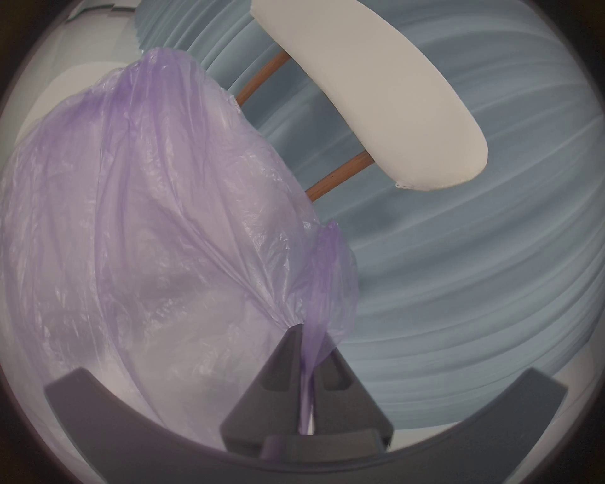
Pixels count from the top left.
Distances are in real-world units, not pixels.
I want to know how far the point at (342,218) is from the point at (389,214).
Between the point at (342,218) and the point at (389,214), the distance is 14.7 cm.
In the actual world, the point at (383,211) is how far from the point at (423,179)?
The point at (383,211) and the point at (423,179) are 26.9 cm apart.
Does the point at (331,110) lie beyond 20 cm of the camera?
yep
